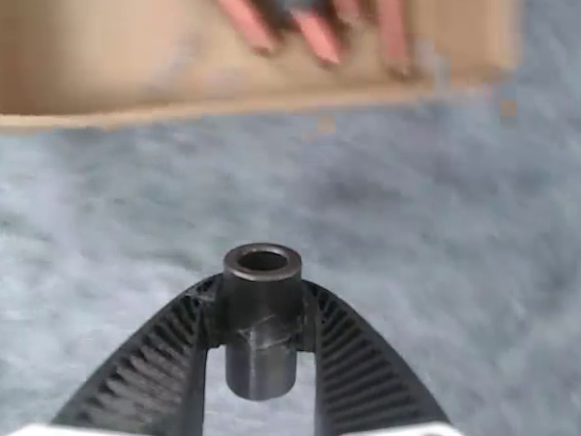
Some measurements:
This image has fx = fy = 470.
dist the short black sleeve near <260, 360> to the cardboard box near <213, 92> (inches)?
3.9 in.
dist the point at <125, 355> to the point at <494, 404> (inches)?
5.2 in.
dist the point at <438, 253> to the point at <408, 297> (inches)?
0.8 in.
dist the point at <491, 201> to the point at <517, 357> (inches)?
2.2 in.
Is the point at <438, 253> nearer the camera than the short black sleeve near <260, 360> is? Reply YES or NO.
NO.
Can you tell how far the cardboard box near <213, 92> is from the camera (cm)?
16.7 cm.
